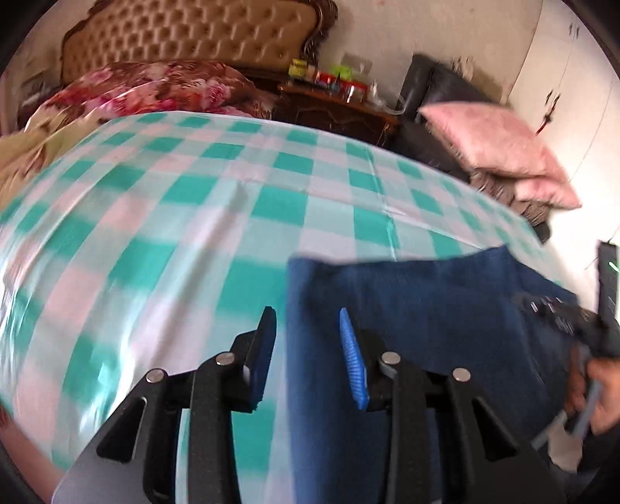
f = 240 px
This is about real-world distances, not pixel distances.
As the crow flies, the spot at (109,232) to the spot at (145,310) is 10.8 centimeters.
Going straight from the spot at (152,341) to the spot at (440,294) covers 24.5 centimeters.
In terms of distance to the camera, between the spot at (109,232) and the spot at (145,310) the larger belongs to the spot at (109,232).
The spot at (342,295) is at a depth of 17.7 centimeters.
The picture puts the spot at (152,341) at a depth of 13.8 centimeters.
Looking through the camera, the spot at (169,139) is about 32.5 centimeters away.
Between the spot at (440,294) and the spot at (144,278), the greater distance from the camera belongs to the spot at (440,294).
